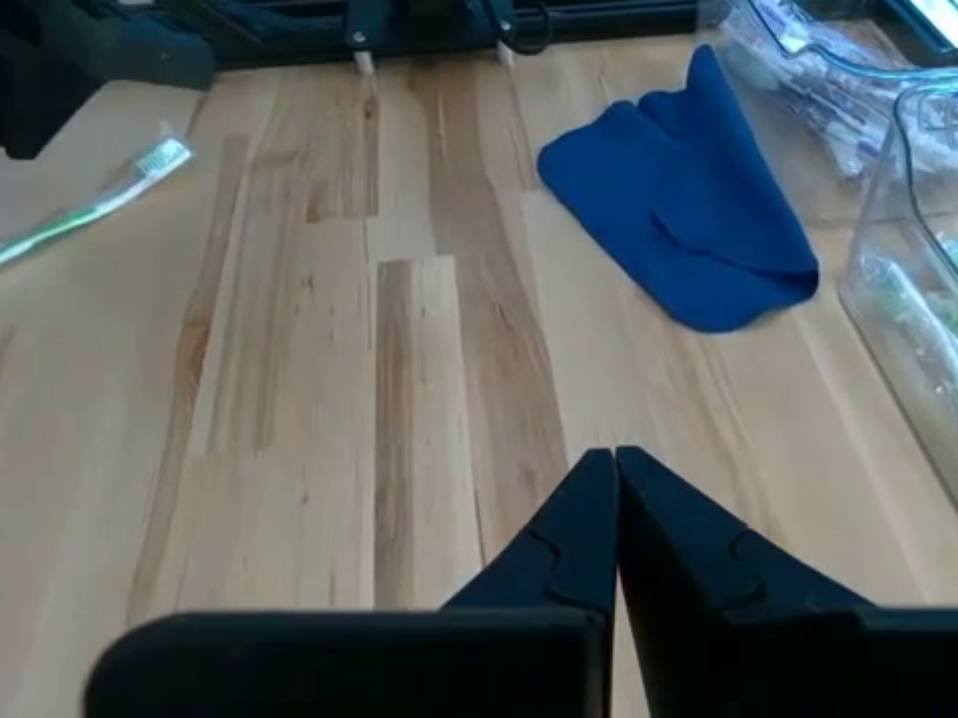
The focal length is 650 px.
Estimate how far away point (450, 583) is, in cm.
26.5
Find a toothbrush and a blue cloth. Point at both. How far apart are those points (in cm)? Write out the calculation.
Toothbrush: at (170, 156), depth ~ 40.9 cm
Blue cloth: at (657, 172), depth ~ 41.3 cm
Offset in the image plane ~ 31.0 cm
Depth offset = 41.3 - 40.9 = 0.4 cm
Straight-line distance = sqrt(offset in the image plane**2 + depth offset**2) = sqrt(31.0**2 + 0.4**2) = 31.0 cm
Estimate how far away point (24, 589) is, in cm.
26.2
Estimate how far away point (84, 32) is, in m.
0.25
